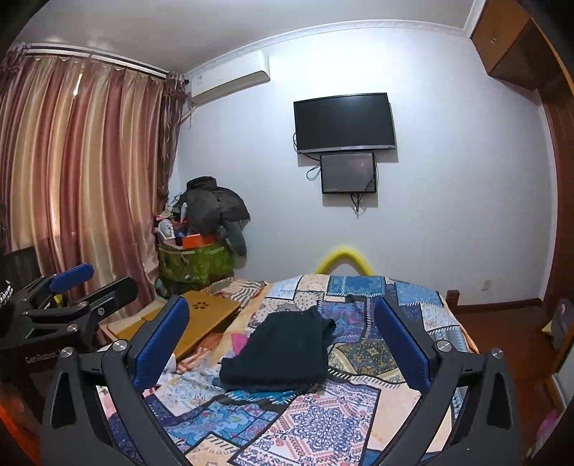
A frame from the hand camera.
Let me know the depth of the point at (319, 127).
Around 148 cm.
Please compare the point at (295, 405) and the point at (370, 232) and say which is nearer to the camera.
The point at (295, 405).
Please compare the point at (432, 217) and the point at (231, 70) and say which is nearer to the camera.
The point at (432, 217).
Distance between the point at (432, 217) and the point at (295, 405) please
Around 155 cm.
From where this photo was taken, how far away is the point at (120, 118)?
Around 134 cm.
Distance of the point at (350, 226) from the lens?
Around 161 cm.
